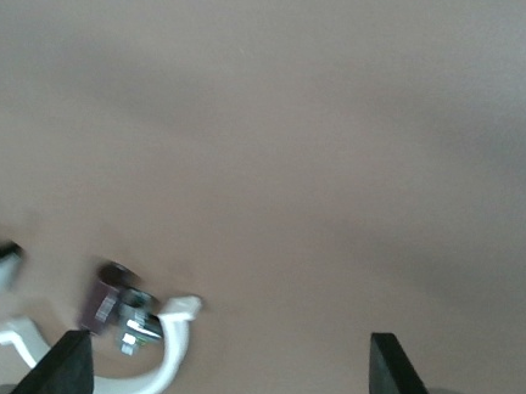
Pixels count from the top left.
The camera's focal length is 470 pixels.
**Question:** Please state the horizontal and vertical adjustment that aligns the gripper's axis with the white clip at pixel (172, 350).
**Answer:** 6.5 cm left and 10.4 cm down

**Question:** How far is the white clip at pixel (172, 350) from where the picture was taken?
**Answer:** approx. 40.1 cm

